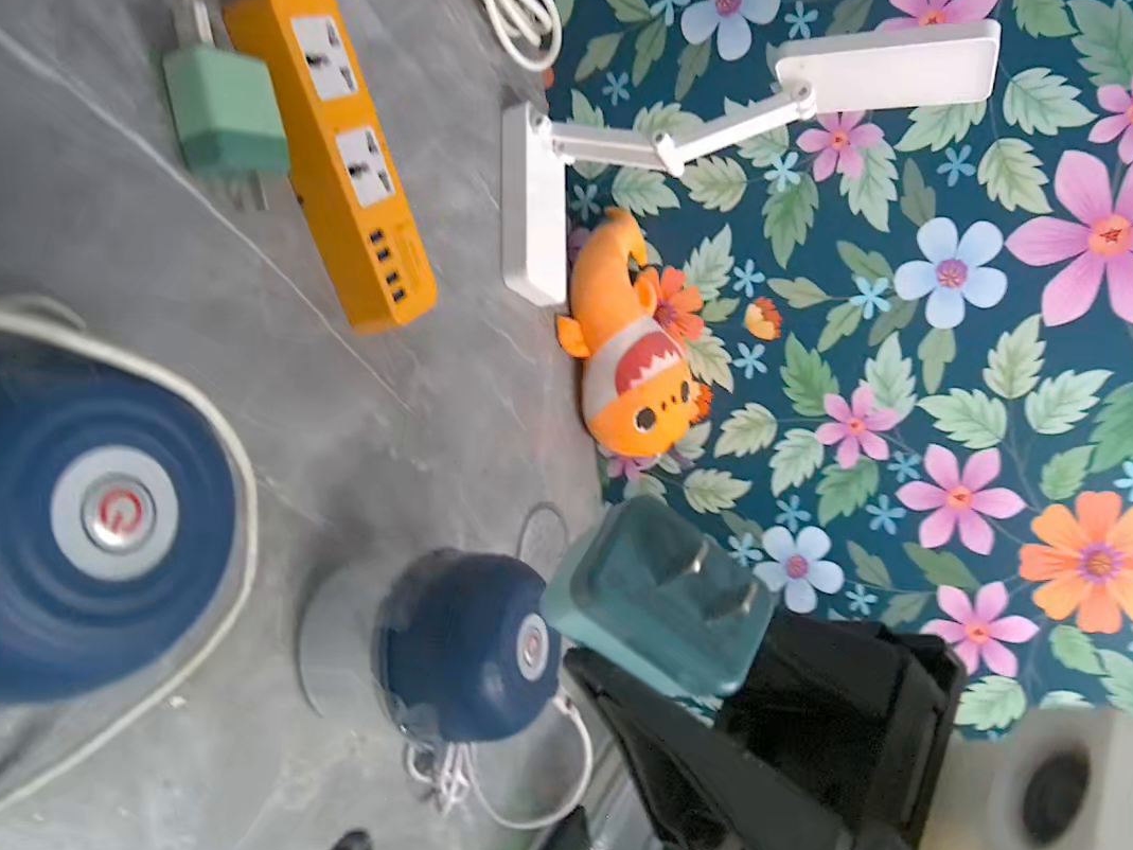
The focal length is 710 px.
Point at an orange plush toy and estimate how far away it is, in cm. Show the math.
Location: (639, 405)
Opposite edges: (587, 241), (658, 454)
Apparent size = sqrt((658 - 587)^2 + (454 - 241)^2) = 225 px
Real size: about 19.8 cm
Distance from the camera = focal length * real size / apparent size = 710 * 19.8 / 225 = 62.5 cm
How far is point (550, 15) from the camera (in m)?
0.59
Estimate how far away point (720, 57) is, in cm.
65.6
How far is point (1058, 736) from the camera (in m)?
0.14
